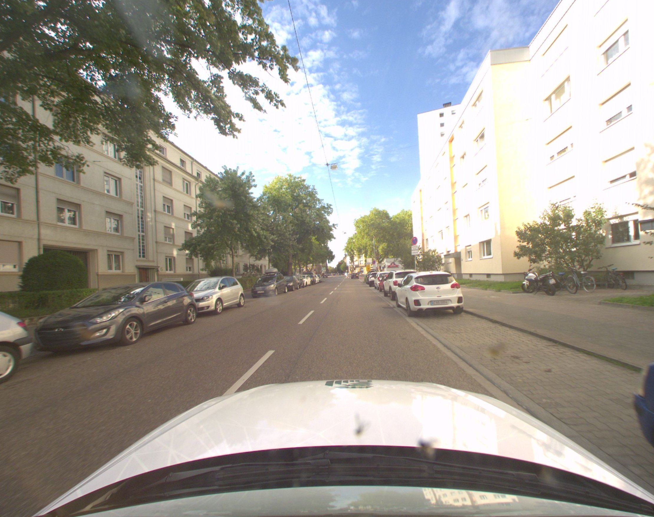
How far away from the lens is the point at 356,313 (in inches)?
410

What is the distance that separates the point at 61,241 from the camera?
773 inches

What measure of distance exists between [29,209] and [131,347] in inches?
707

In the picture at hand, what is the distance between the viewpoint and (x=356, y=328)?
7.64 meters

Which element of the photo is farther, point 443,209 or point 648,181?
point 443,209

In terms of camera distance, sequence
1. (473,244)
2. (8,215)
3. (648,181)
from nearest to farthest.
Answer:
(648,181), (8,215), (473,244)

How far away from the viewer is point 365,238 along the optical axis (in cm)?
7394

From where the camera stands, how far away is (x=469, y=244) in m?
24.9

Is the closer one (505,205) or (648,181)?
(648,181)

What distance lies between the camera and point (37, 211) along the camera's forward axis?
18.4 metres

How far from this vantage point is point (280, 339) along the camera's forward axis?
6538mm

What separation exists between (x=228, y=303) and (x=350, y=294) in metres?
8.90

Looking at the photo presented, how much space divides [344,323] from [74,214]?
79.5ft

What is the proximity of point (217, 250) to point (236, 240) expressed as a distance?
495 centimetres

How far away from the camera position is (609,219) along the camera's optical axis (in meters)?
13.1

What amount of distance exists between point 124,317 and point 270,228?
93.1 feet

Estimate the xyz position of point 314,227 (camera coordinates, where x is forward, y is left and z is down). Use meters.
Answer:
(49.32, 1.89, -5.09)

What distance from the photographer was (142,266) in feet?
86.0

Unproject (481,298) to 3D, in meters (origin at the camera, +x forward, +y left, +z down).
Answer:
(12.18, -6.86, 1.74)

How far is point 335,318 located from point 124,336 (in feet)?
18.3

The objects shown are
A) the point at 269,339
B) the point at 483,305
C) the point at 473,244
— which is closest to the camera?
the point at 269,339

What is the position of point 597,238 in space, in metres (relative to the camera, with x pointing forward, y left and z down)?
(11.65, -11.70, -0.86)

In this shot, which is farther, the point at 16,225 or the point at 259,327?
the point at 16,225
